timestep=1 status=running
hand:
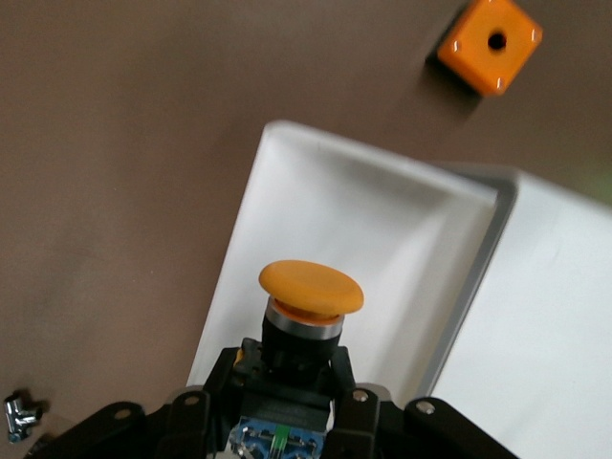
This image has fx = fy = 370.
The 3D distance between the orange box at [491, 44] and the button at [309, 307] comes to 38.5 cm.
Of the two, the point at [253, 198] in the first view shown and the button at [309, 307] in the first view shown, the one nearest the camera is the button at [309, 307] in the first view shown.
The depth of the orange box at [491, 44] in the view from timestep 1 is 38.1 cm.
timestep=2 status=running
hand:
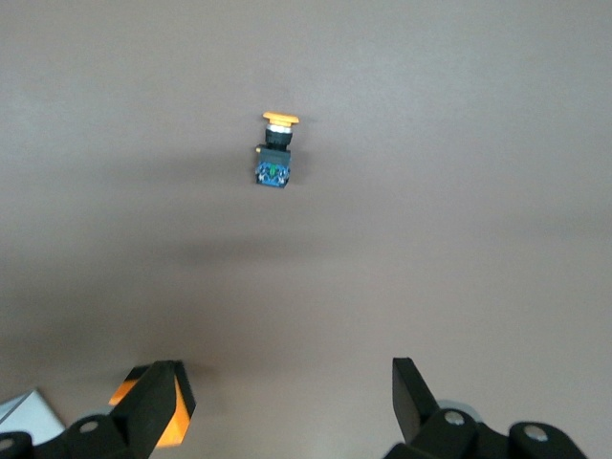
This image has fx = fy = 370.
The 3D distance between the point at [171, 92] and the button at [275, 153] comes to 13.3 cm.
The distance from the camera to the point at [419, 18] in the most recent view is 38.1 cm.
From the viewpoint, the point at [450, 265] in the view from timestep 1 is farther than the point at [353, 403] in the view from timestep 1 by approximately 16.3 cm.
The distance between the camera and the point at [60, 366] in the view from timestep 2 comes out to 49.7 cm.
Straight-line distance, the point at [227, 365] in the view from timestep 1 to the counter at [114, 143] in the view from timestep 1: 36.1 cm.
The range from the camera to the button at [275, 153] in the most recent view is 40.2 cm.
